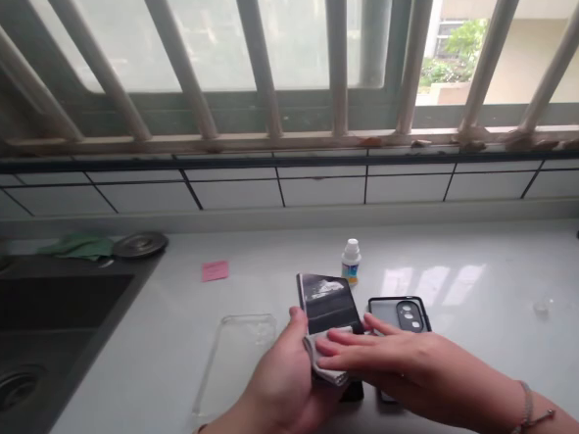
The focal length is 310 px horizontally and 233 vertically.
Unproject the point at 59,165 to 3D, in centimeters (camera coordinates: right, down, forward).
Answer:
(-35.0, -10.4, 56.6)

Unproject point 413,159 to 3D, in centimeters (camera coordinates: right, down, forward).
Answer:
(20.5, -12.5, 49.8)

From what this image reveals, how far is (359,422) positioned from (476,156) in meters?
0.516

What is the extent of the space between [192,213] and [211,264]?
0.148m

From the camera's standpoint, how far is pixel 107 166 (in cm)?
56.2

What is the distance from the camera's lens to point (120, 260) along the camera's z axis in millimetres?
593

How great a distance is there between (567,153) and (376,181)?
0.321 metres

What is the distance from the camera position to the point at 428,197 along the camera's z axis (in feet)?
1.800

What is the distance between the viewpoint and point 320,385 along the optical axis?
0.910ft

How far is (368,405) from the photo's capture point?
1.019 ft

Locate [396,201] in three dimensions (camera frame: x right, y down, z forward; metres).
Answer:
(0.199, -0.037, 0.561)

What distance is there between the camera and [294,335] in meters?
0.291

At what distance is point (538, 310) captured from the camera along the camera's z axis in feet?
1.239

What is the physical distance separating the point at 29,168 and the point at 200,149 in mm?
273

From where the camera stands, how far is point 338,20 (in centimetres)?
39.1

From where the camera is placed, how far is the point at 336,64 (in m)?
0.423

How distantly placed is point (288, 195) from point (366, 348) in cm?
38.2
